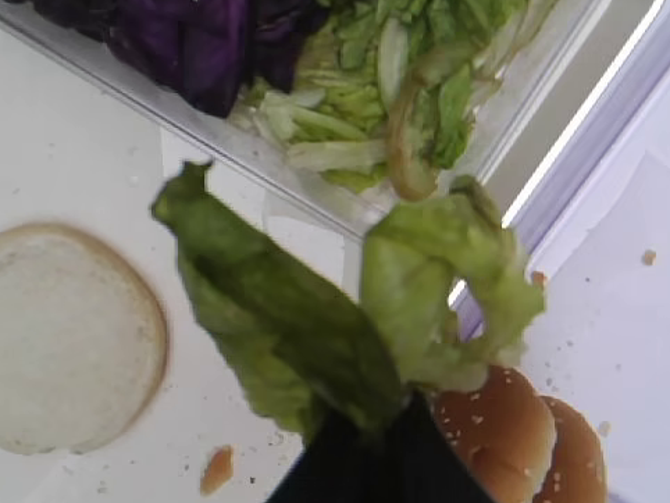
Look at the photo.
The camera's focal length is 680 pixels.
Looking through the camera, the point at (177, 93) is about 27 centimeters away.
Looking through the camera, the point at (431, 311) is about 11 centimeters away.
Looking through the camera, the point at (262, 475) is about 30 centimeters away.
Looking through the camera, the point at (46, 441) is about 29 centimeters away.
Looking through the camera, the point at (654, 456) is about 29 centimeters away.
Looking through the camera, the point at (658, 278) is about 27 centimeters away.
